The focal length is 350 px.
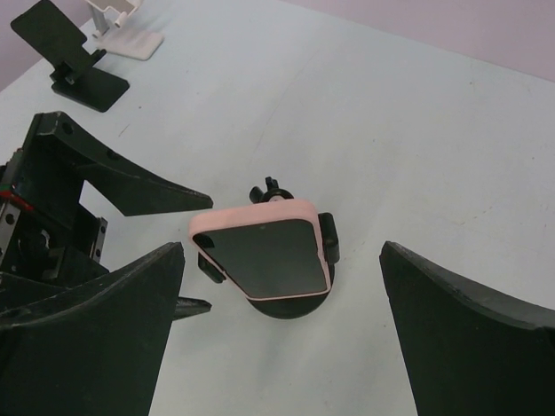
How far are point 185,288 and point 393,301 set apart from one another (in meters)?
0.320

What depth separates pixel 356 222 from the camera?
435 mm

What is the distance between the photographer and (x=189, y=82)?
22.40 inches

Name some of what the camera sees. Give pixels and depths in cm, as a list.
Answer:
- screen (262,253): 22.4 cm

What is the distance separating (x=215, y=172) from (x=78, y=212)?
230mm

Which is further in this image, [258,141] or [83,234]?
[258,141]

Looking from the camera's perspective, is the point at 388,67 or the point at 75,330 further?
the point at 388,67

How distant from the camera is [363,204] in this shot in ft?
1.465

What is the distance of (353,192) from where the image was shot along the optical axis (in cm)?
45.6

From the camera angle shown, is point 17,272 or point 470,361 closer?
point 470,361

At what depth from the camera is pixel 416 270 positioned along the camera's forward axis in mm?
110

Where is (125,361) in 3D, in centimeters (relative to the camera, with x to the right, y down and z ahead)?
(-4.3, 4.3, 9.7)

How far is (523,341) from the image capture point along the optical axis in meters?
0.060

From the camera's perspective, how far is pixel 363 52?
58.2 centimetres

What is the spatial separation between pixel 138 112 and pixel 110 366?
52.3 cm

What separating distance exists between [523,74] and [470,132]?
15.9cm

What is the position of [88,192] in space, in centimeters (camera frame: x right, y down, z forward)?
(-26.0, -2.2, 47.8)

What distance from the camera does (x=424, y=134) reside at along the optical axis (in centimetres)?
49.5
